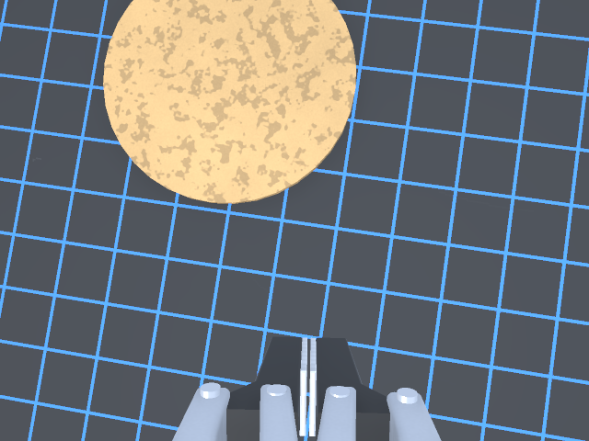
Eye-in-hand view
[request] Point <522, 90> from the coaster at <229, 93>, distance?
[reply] ~4.5 inches
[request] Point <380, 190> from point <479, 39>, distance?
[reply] ~2.8 inches
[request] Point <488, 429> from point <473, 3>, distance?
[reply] ~6.5 inches
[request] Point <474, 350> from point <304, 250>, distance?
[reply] ~3.0 inches
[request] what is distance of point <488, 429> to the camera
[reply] ~7.5 inches
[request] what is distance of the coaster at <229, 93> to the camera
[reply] ~8.0 inches
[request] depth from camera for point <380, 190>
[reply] ~7.9 inches
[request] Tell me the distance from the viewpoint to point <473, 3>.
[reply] ~7.9 inches
